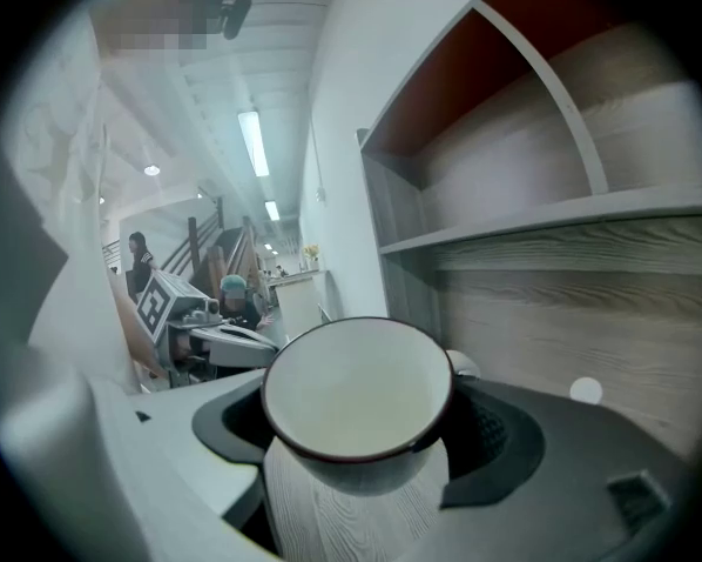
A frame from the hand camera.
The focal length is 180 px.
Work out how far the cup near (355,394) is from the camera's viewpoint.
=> 3.0 in
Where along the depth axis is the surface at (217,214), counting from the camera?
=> 121.9 in
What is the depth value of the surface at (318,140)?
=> 47.9 in
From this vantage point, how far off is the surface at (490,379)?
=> 10.3 in
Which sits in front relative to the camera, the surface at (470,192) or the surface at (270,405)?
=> the surface at (270,405)
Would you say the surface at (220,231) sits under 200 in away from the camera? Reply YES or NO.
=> YES
